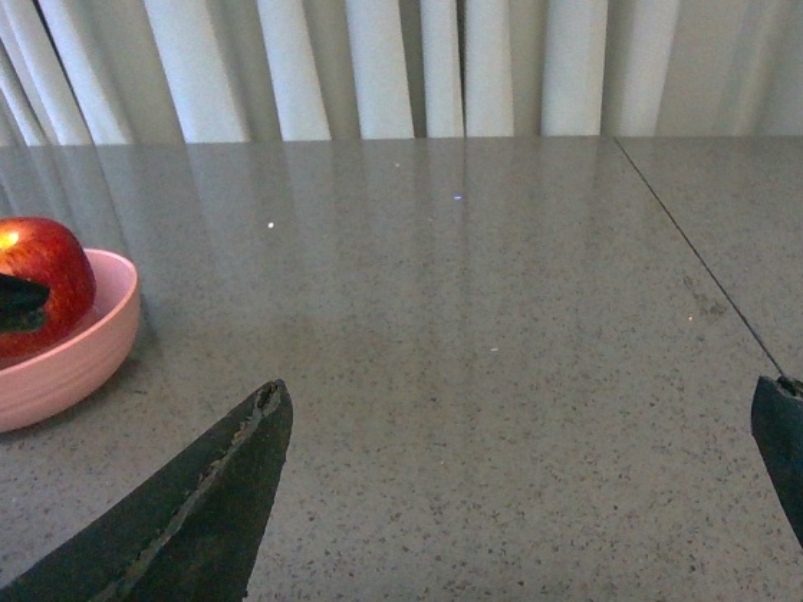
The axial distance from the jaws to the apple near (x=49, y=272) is one hundred eighty-six millimetres.
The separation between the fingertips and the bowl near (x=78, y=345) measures two hundred sixty-five millimetres.
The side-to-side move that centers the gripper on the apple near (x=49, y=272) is two hundred thirty millimetres left.
